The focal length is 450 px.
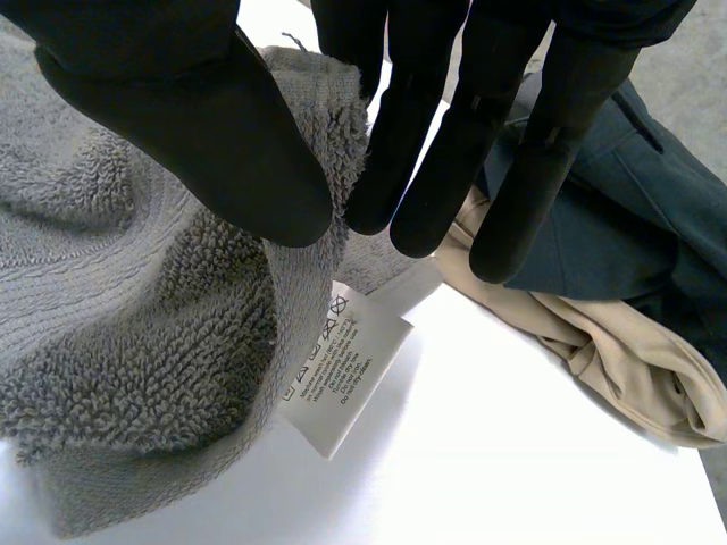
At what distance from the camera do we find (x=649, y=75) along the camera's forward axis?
0.56 m

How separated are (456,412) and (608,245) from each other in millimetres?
125

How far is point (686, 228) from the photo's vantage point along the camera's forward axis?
219 mm

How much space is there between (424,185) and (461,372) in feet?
0.51

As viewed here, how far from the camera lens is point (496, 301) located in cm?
29.8

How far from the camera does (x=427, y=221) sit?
122 millimetres

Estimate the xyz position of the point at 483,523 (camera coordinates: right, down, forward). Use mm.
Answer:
(53, 110, 190)

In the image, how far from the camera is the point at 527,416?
25.1 centimetres

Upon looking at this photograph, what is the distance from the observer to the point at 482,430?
226 mm

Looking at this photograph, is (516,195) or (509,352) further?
(509,352)

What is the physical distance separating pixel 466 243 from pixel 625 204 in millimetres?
98

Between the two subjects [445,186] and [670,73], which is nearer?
[445,186]

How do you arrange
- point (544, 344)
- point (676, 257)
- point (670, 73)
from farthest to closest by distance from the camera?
point (670, 73) > point (544, 344) > point (676, 257)

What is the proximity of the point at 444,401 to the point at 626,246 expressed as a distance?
132 mm

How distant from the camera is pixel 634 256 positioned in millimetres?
246

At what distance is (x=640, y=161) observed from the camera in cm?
22.3

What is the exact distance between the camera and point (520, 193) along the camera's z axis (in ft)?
0.38

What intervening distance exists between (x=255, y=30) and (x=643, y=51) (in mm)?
474

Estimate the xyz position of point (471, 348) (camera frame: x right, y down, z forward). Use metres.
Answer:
(0.067, 0.048, 0.268)

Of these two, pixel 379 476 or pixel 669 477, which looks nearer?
pixel 379 476

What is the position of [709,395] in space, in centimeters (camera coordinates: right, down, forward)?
(19.8, 7.2, 25.1)

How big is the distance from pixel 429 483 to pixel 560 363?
15.3cm

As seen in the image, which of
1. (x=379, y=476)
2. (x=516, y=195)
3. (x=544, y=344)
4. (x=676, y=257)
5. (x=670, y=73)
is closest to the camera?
(x=516, y=195)
